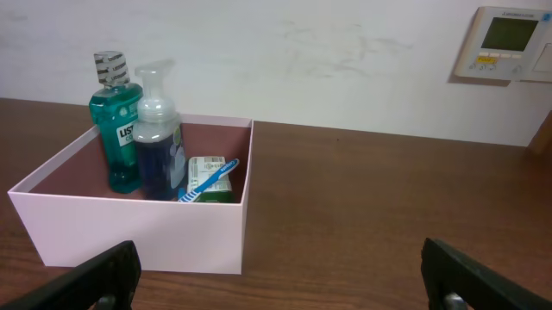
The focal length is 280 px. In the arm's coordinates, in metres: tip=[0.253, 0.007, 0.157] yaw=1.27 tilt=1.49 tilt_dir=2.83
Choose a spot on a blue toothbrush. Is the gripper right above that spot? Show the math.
Blue toothbrush: at (208, 184)
Going straight down, the gripper lands: below the picture
Gap right in the picture ~ -0.074 m
Gap up in the picture ~ 0.228 m
Picture right, in the arm's axes = (cos(yaw), sin(yaw)) = (cos(1.27), sin(1.27)) = (0.296, 0.955)
Picture up, in the arm's axes = (-sin(yaw), cos(yaw)) = (-0.955, 0.296)
Move = gap right * picture right + gap up * picture up = -0.074 * (0.296, 0.955) + 0.228 * (-0.955, 0.296) = (-0.240, -0.003) m
Target = tip + move = (0.253, 0.007) + (-0.240, -0.003) = (0.013, 0.004) m
Distance to move = sqrt((-0.240)**2 + (-0.003)**2) = 0.240 m
Lined up (within 0.02 m)? 0.240 >= 0.02, so no
